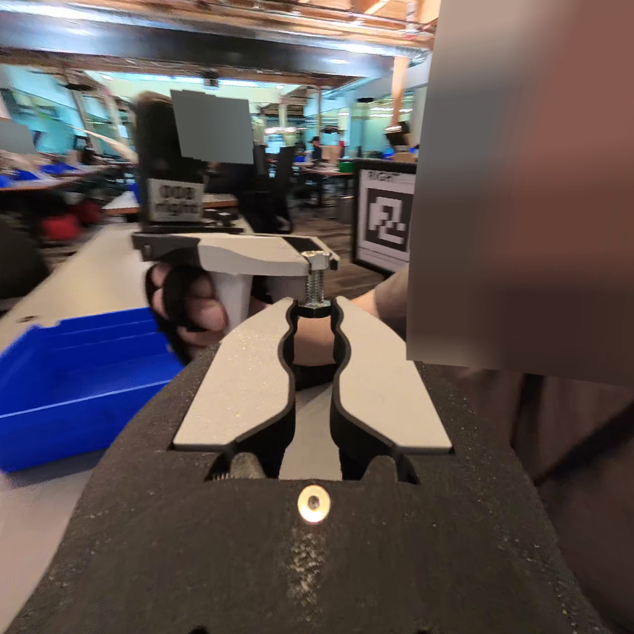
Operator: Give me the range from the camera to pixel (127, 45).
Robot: Maybe 424.4 centimeters.
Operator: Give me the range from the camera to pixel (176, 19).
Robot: Maybe 396.5 centimeters.
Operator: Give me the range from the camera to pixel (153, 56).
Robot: Maybe 439.4 centimeters.
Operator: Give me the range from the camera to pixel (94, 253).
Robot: Maybe 112.1 centimeters.
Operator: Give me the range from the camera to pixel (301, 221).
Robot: Maybe 441.6 centimeters.
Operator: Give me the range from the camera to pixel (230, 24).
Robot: Maybe 414.0 centimeters.
